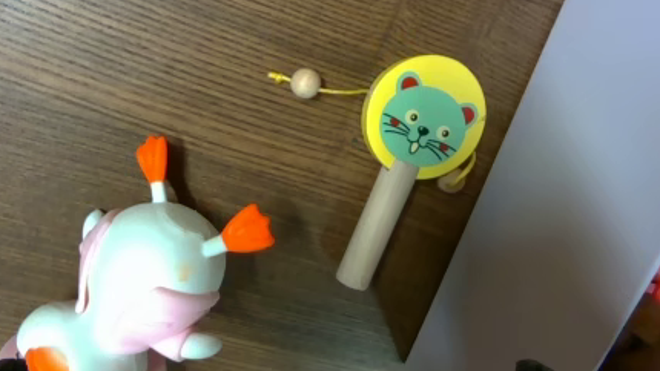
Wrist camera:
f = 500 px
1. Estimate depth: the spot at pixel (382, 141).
20.7cm
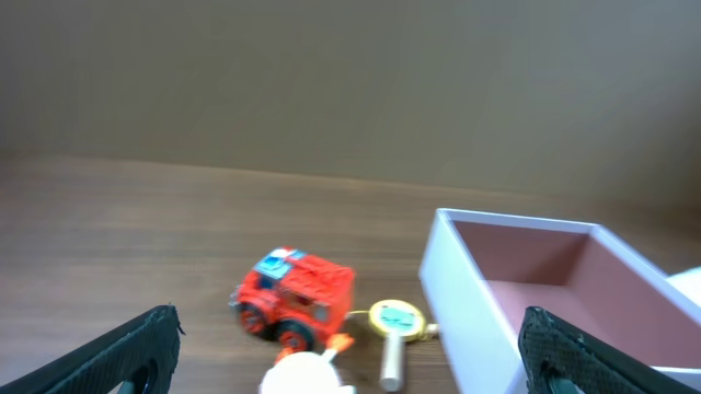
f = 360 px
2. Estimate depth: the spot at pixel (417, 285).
40.5cm
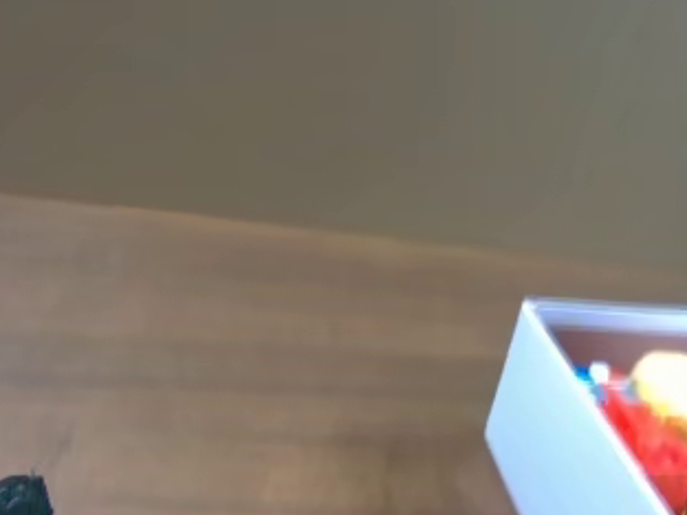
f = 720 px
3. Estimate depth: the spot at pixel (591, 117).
59.8cm
